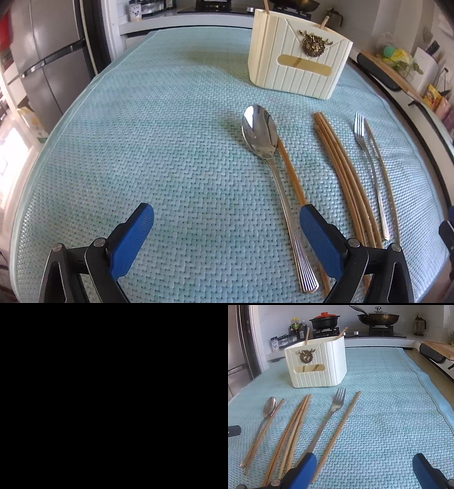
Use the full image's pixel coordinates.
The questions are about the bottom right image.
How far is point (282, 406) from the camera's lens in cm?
33.8

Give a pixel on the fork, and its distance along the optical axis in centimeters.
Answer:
[330, 417], 26.9 centimeters

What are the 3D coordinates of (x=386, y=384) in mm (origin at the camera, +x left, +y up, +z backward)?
(-122, 37, -367)

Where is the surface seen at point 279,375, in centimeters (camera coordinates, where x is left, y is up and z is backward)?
(27.5, 10.3, -57.6)

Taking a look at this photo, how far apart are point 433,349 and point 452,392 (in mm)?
253

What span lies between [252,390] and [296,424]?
1.244 feet

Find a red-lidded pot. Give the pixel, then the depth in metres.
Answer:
(324, 321), 0.961 metres

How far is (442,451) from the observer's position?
0.512ft

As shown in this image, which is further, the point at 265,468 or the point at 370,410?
the point at 370,410

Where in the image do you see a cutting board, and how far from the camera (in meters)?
[452,351], 0.388 meters

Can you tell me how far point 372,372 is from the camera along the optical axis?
42.8 centimetres

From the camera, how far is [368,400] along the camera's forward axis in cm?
30.3

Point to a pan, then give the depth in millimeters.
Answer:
(377,318), 832 millimeters

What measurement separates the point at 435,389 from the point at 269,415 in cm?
43.1

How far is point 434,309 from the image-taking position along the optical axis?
71.3 centimetres

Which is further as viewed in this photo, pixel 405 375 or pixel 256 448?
pixel 405 375

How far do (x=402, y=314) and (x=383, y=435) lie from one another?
1311mm

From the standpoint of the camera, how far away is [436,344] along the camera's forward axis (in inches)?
20.07

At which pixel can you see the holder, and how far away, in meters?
[316, 365], 0.363 meters

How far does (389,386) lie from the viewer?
0.353m

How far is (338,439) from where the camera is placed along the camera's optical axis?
21.7 cm

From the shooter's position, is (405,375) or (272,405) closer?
(272,405)
